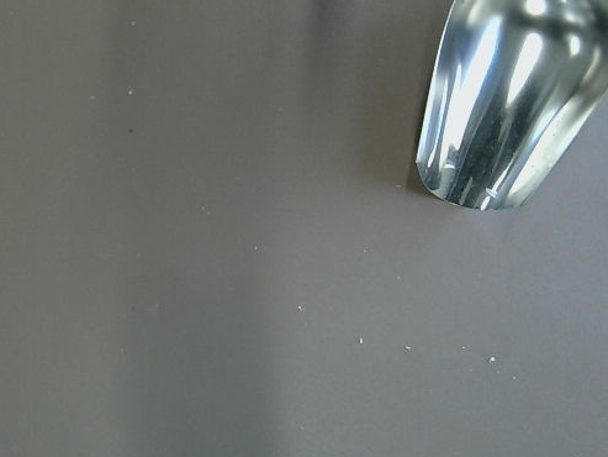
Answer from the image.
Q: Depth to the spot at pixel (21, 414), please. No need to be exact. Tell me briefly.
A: The distance between the lens and the spot at pixel (21, 414) is 36 centimetres.
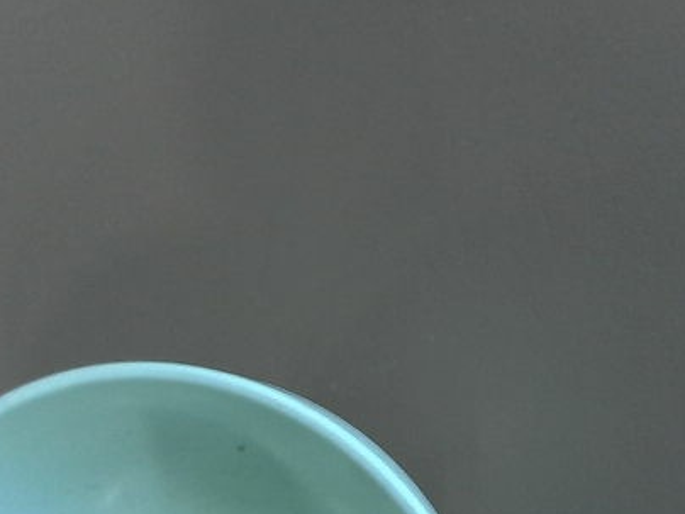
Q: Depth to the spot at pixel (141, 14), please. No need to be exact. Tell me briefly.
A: The distance between the lens and the spot at pixel (141, 14) is 24 centimetres.
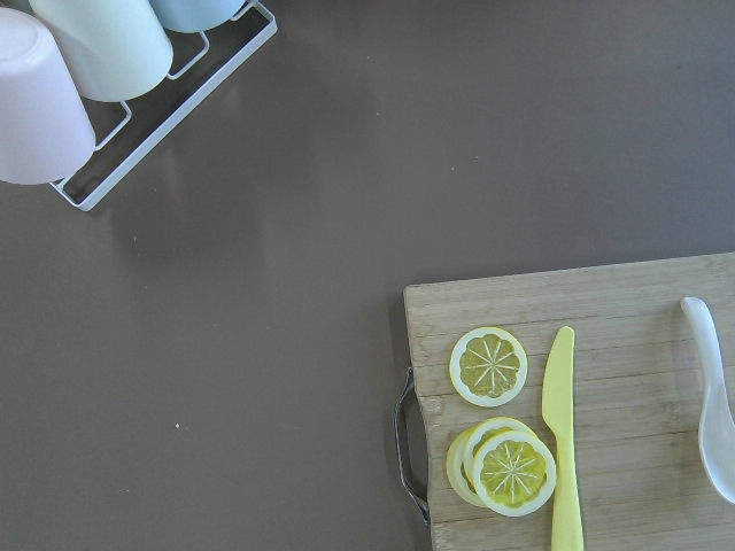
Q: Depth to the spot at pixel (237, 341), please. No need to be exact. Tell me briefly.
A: The distance between the lens and the spot at pixel (237, 341) is 42 centimetres.
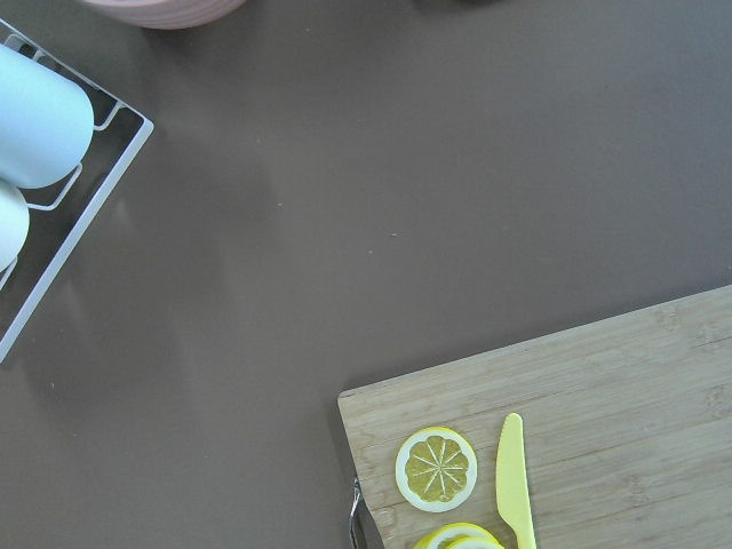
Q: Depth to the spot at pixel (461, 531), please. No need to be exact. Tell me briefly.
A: The distance between the lens and the spot at pixel (461, 531) is 36 centimetres.
